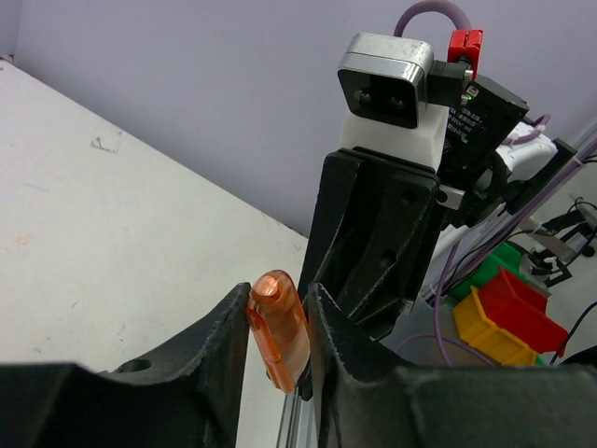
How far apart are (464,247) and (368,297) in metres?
0.675

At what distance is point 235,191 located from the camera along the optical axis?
2.692ft

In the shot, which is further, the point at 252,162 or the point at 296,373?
the point at 252,162

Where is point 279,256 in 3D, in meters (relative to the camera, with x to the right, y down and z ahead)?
(-0.047, 0.055, 0.687)

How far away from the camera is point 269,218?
77.1cm

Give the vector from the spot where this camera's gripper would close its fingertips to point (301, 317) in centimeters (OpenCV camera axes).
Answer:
(0.7, 1.4, 0.4)

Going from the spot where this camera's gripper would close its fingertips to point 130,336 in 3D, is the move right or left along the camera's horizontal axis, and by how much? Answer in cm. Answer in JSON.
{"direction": "left", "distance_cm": 19.0}

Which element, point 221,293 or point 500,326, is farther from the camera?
point 500,326

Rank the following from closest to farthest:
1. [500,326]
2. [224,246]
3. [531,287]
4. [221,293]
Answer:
1. [221,293]
2. [224,246]
3. [500,326]
4. [531,287]

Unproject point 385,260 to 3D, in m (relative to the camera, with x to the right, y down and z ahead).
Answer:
(0.042, 0.018, 0.188)

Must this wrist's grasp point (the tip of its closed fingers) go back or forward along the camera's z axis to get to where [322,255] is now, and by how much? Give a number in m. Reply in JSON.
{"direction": "forward", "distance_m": 0.048}

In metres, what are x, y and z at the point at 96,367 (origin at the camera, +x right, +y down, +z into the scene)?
(-0.212, 0.143, 0.367)

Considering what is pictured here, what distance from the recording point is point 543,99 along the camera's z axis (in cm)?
64.7

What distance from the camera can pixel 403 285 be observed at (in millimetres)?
211

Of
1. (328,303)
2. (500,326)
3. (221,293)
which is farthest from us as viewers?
(500,326)

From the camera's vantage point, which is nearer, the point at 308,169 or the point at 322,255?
the point at 322,255

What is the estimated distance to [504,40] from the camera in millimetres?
614

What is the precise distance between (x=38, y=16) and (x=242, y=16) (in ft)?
1.315

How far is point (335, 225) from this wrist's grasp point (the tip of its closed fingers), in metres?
0.061

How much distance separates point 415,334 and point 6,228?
67.5cm

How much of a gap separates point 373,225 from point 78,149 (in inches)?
23.30

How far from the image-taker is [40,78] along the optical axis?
2.453 ft

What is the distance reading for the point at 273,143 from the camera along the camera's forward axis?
761mm

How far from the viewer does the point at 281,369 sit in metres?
0.153

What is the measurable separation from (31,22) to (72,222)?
494 mm

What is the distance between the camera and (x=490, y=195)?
0.994 feet

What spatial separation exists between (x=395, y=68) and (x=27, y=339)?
409 mm
